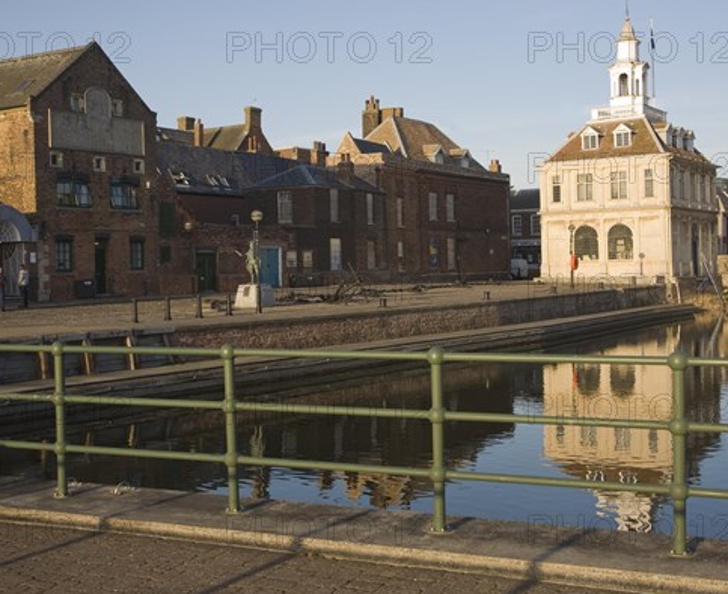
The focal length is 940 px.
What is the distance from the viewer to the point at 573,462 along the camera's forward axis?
51.1 ft

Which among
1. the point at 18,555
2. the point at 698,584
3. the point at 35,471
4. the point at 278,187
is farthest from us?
the point at 278,187

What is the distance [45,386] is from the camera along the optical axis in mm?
18186

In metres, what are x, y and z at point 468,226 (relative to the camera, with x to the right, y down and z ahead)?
(7.65, -5.16, 68.76)

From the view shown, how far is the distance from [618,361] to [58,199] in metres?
34.7

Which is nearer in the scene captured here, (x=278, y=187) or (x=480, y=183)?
(x=278, y=187)

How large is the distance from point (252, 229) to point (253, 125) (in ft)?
64.0

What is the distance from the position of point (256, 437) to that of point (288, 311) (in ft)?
45.6

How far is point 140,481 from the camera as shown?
1367 cm

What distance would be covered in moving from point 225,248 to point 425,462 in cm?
3097

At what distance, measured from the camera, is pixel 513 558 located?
209 inches

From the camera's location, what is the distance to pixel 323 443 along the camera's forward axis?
1713 cm

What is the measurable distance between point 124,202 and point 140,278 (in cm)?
334

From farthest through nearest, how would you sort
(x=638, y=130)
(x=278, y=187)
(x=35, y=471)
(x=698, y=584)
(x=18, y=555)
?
(x=638, y=130) → (x=278, y=187) → (x=35, y=471) → (x=18, y=555) → (x=698, y=584)

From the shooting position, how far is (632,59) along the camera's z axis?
65580 mm

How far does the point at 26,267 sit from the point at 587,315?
24.9 meters

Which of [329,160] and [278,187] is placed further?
[329,160]

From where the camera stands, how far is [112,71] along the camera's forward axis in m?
39.9

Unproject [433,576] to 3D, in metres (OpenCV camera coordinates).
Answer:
(0.39, 1.59, 5.35)

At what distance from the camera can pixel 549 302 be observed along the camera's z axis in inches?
1624

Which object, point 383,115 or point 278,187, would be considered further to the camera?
point 383,115

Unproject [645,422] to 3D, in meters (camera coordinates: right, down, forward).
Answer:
(1.57, 0.70, 5.22)

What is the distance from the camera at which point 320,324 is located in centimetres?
2720
